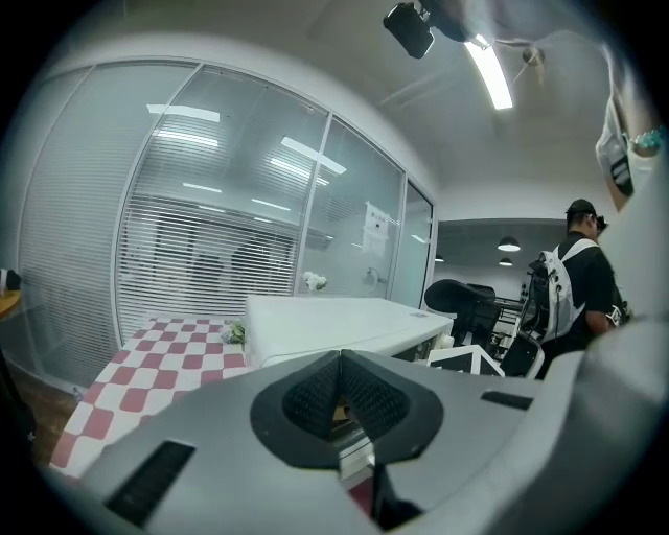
[INFO] point (358, 323) depth (mm): 251
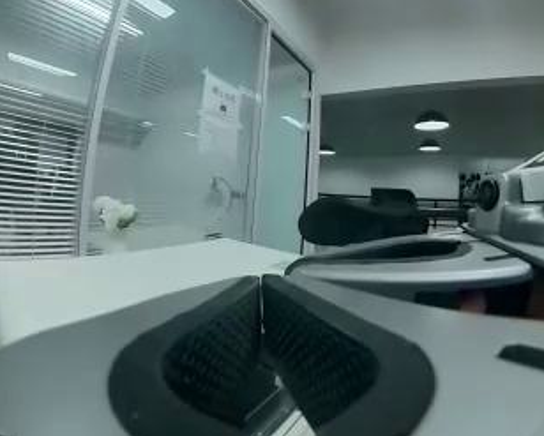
[INFO] point (101, 99) depth (mm): 772
